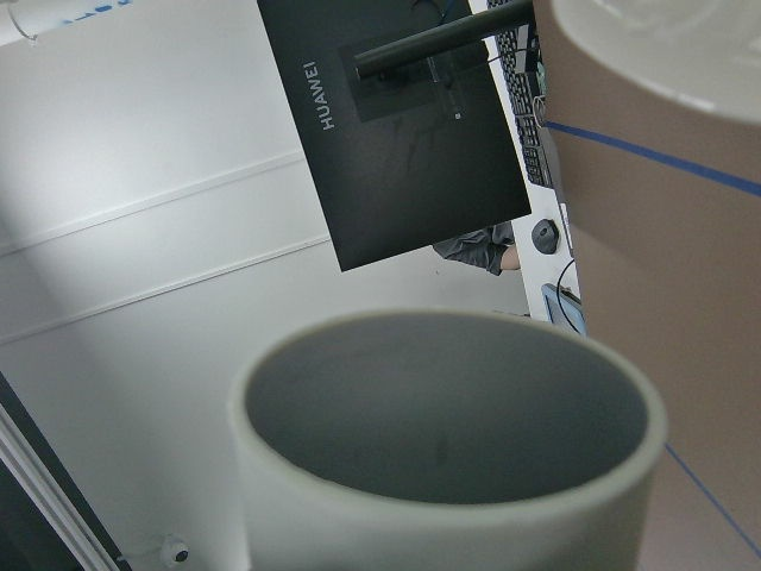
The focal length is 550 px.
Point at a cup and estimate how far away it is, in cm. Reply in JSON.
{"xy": [416, 440], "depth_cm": 14.6}
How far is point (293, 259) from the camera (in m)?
2.807
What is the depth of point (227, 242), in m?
2.738
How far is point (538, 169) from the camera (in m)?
1.137
